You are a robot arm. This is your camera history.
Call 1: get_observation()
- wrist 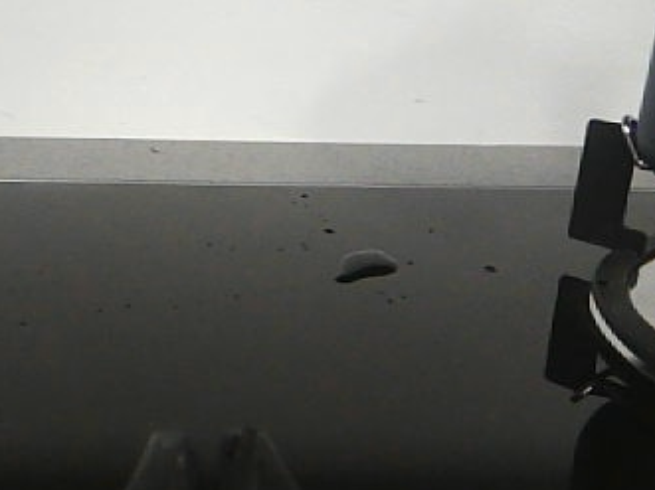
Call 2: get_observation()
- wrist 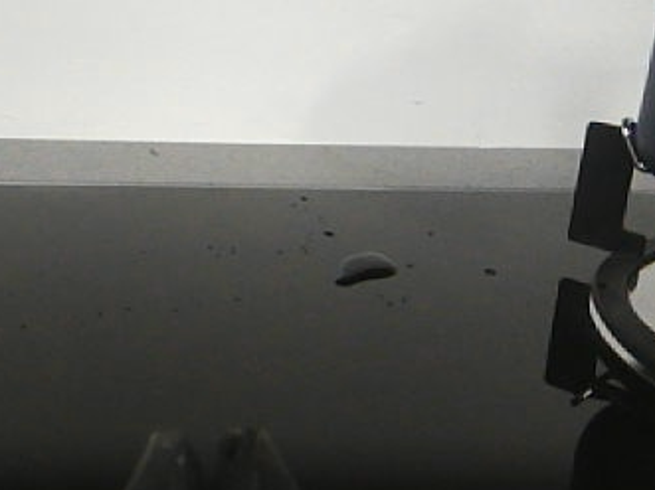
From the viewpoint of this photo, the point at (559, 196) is 508 mm away.
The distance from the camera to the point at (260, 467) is 103 mm.
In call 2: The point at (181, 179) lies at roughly 504 mm from the camera.
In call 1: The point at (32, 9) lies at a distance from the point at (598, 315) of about 339 mm.
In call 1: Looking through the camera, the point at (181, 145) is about 555 mm away.
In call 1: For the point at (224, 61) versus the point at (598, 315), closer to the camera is the point at (598, 315).
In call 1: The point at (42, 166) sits 502 mm from the camera.
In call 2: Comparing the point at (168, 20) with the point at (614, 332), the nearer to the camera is the point at (614, 332).
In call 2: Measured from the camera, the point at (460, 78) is 576 mm away.
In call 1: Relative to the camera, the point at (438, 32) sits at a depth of 563 mm.
